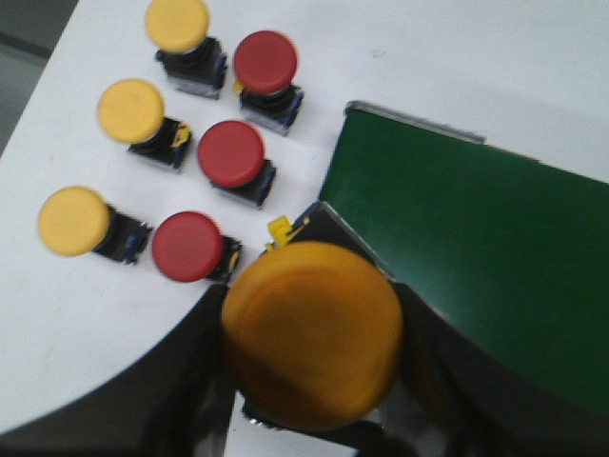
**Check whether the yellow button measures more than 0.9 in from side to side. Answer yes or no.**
yes

